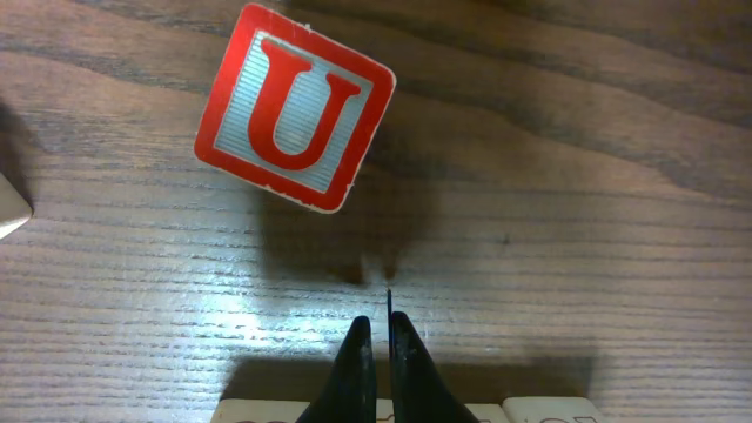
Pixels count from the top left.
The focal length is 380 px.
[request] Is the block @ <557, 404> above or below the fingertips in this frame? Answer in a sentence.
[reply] The block @ <557, 404> appears below the fingertips in the frame.
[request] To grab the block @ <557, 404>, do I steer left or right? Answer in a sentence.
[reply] Relative to the end effector, the block @ <557, 404> falls on the right.
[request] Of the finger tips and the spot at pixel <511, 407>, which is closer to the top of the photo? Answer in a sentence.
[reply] The finger tips are nearer the top of the photo than the spot at pixel <511, 407>.
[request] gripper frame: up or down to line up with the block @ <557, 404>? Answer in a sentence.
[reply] In the end effector's frame, pointing straight at the block @ <557, 404> requires the gripper to move down.
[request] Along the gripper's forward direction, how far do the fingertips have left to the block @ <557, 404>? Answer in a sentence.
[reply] Depth-wise, along the approach, the block @ <557, 404> lies in front of the fingers by 0.014 metres.
